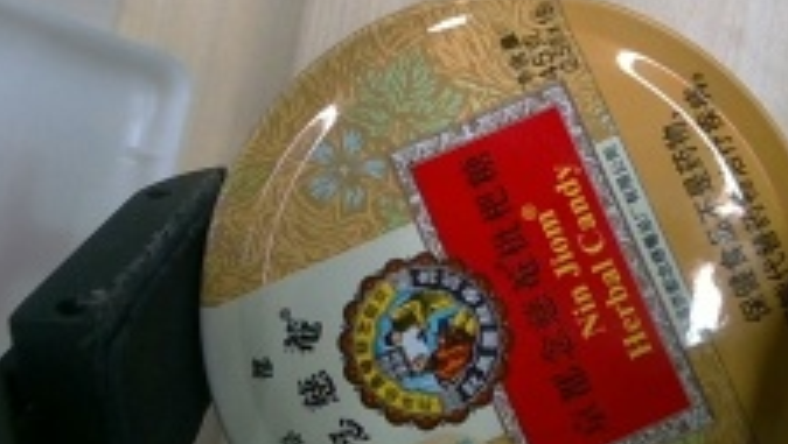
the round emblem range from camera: 3.1 inches.
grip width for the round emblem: 0.7 inches.
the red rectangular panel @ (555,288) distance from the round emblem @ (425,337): 0.6 inches.
